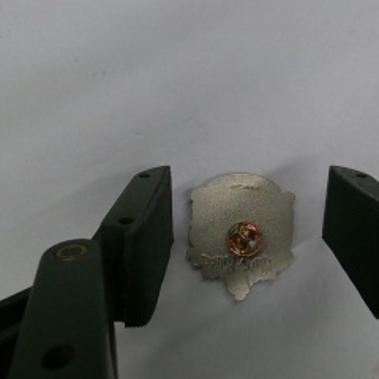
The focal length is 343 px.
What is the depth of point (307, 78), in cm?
12.2
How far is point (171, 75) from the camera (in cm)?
11.8
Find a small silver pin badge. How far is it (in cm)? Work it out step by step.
Pixel: (242, 234)
Endpoints: (239, 299), (242, 174)
Size in pixels = sqrt((242 - 239)**2 + (299 - 174)**2) = 125 px
Physical size ~ 4.2 cm
Distance from the camera = focal length * physical size / size in pixels = 343 * 4.2 / 125 = 11.5 cm
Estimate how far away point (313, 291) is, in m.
0.118
